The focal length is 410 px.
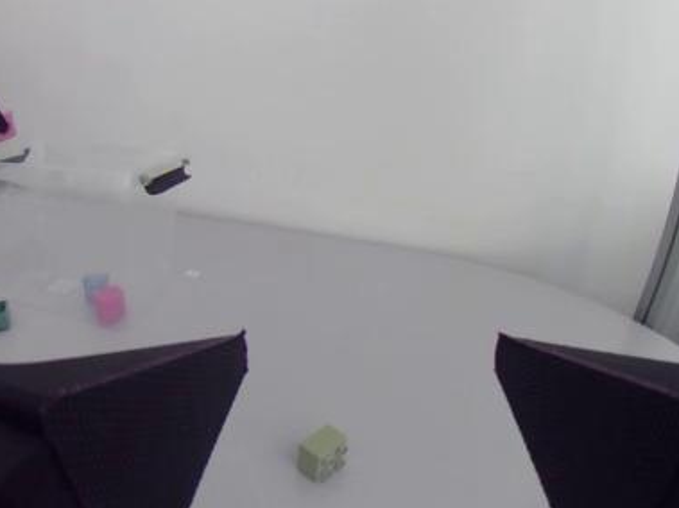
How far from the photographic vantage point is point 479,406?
36.8 cm

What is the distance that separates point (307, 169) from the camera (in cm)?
78.1

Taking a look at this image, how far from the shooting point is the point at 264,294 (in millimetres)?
545

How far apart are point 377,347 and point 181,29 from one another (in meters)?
0.716

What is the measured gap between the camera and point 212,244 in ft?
2.245

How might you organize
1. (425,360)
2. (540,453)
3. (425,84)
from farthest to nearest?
1. (425,84)
2. (425,360)
3. (540,453)

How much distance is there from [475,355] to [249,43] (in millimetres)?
674

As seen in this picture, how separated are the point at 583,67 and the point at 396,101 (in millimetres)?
398

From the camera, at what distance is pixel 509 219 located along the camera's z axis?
78.0 cm

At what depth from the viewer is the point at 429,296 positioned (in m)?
0.605

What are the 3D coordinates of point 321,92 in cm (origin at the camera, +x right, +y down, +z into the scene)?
(-3.8, -30.5, 72.7)

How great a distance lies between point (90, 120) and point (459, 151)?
2.685ft

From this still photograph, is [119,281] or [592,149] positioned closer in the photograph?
[119,281]

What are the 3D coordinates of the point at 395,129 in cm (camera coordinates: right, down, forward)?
(10.3, -23.5, 74.1)

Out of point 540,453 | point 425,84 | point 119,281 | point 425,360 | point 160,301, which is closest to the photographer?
point 540,453

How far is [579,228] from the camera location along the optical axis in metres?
0.770

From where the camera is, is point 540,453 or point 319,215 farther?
point 319,215

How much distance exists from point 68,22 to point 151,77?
31.5 centimetres

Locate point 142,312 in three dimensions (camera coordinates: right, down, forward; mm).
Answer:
(-228, 68, 429)

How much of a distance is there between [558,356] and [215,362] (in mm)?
72

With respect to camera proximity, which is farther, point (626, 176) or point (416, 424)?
point (626, 176)

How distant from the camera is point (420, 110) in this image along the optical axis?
0.723 meters

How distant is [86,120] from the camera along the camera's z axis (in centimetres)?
78.0
